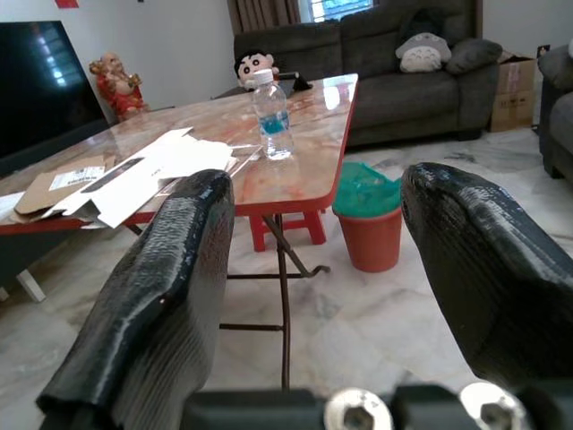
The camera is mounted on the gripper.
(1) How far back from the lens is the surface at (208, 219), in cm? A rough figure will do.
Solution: 7 cm
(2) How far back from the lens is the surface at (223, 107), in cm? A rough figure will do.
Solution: 111 cm
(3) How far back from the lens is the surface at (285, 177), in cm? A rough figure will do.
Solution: 50 cm
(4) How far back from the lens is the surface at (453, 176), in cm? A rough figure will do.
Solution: 8 cm
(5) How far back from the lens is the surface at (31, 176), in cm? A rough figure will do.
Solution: 84 cm
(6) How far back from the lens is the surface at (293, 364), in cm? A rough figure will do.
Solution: 110 cm
